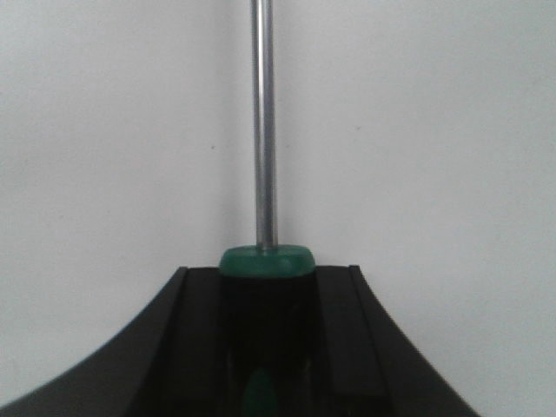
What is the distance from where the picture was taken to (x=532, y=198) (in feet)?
0.43

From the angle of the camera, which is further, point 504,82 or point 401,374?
point 504,82

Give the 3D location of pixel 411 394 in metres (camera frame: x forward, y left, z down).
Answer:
(0.064, -0.021, 0.030)

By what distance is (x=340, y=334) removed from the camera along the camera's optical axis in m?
0.08

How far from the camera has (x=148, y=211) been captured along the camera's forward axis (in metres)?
0.13

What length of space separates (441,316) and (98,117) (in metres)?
0.12

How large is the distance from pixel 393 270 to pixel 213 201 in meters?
0.06

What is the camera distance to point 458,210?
0.14 metres

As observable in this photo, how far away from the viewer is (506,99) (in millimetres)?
131

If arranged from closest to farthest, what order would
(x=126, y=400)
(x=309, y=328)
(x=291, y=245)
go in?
(x=126, y=400), (x=309, y=328), (x=291, y=245)

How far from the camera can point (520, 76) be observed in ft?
0.42

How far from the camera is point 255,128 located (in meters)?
0.12

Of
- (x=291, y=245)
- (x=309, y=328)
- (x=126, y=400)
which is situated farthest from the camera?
(x=291, y=245)

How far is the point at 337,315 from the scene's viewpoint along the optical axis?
8.5cm

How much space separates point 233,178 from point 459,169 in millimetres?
72

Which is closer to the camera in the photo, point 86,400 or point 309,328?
point 86,400

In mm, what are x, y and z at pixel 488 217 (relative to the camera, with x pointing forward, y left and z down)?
(138, -70, 9)

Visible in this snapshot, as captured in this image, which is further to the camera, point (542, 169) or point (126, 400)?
point (542, 169)

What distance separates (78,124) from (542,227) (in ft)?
0.46

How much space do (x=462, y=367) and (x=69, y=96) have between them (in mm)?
142

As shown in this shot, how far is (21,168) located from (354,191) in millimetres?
97

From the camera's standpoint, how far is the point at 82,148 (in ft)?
0.41

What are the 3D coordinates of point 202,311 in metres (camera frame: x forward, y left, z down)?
(0.090, 0.014, 0.026)
